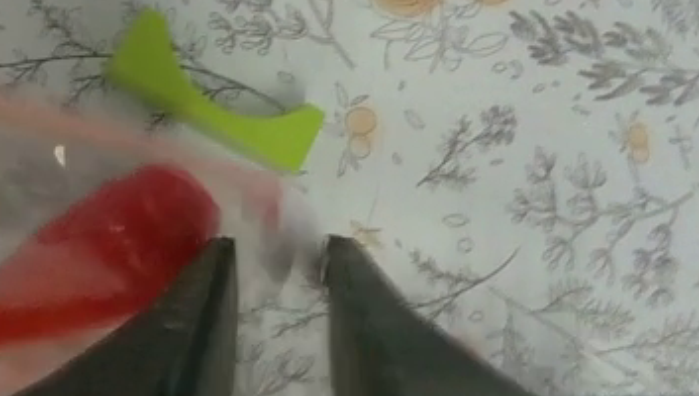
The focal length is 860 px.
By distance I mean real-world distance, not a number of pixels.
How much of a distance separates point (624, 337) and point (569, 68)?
0.407 ft

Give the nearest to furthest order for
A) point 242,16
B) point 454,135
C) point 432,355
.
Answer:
1. point 432,355
2. point 242,16
3. point 454,135

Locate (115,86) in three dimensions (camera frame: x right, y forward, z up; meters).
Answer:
(-0.084, 0.299, 0.040)

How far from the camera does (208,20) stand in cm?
31.6

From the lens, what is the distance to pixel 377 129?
34.6cm

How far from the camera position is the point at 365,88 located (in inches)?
13.51

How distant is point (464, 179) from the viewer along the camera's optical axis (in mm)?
363

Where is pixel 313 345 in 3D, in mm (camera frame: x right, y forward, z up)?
(-15, 337, -57)

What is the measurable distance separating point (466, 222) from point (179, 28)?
5.63 inches

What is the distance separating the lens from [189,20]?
313mm

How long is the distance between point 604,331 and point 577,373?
0.075 ft

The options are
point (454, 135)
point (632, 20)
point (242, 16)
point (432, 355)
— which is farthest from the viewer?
point (632, 20)

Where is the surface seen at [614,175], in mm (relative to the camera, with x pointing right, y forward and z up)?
(118, 395, 11)

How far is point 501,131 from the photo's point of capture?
370 mm

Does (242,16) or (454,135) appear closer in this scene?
(242,16)

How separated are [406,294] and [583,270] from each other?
8.8cm

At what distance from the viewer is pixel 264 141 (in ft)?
0.99

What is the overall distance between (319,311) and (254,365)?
3.3cm

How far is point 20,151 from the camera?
0.28m

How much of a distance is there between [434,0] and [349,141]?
7.1 centimetres

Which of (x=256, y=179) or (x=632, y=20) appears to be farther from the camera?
(x=632, y=20)

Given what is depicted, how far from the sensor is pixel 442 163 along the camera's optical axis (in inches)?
14.11

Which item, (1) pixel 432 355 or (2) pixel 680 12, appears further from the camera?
(2) pixel 680 12
